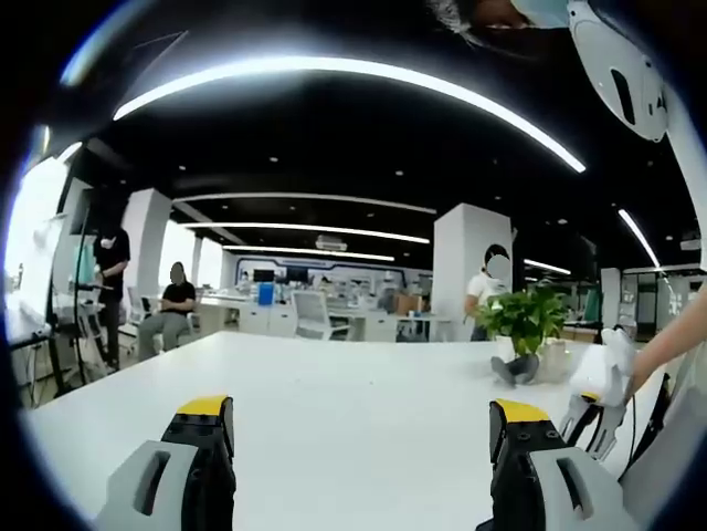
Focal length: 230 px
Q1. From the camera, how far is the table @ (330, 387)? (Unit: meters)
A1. The depth is 0.56 m.

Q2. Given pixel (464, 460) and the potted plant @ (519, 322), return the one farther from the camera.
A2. The potted plant @ (519, 322) is the farther one.

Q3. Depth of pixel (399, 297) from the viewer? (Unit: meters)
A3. Roughly 3.08 m.

